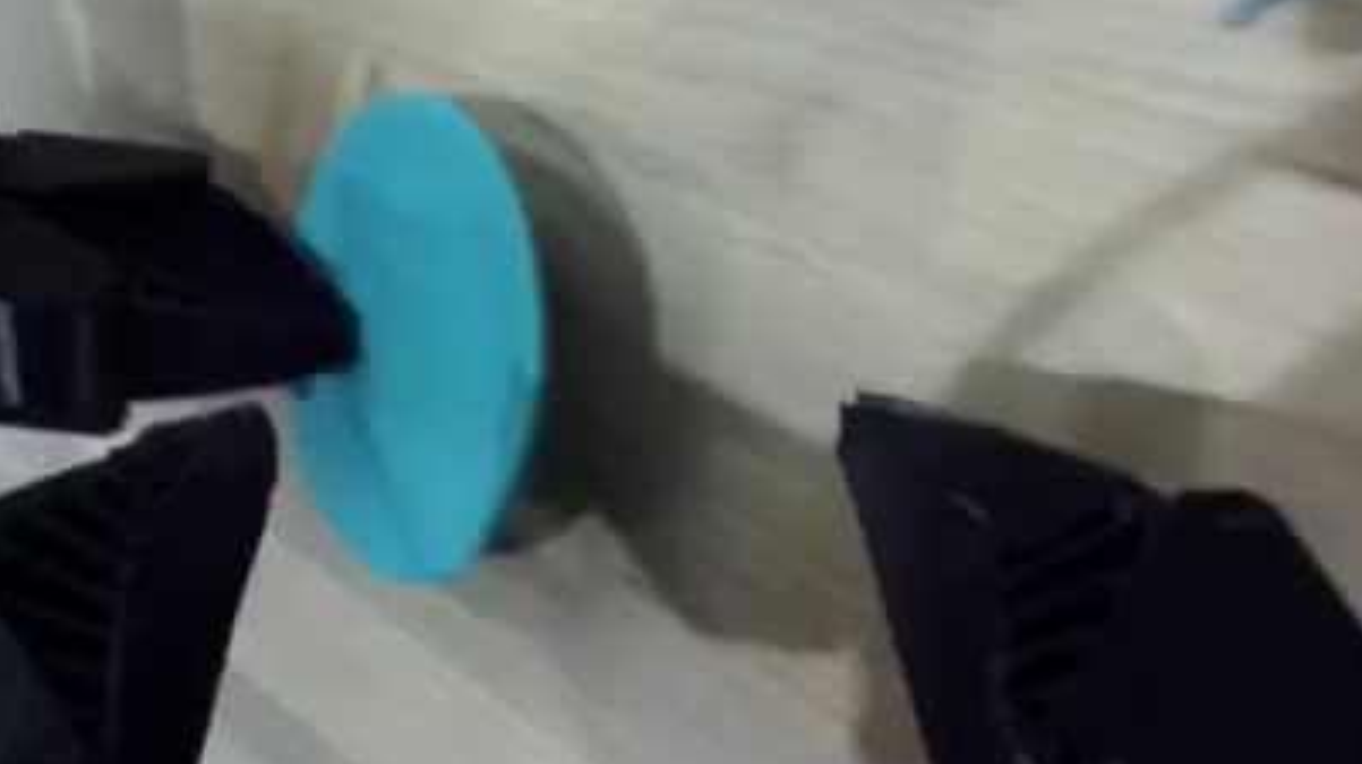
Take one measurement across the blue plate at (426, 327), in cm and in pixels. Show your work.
Physical span: about 11.2 cm
Edges: (407, 582), (432, 97)
Span in pixels = sqrt((432 - 407)^2 + (582 - 97)^2) = 486 px
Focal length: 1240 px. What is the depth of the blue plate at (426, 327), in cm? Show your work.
Depth = focal length * physical span / span in pixels = 1240 * 11.2 / 486 = 28.6 cm
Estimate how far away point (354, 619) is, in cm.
33.9
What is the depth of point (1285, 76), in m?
0.21
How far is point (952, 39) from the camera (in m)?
0.24
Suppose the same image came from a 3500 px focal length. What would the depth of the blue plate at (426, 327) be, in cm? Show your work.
Depth = focal length * physical span / span in pixels = 3500 * 11.2 / 486 = 80.7 cm
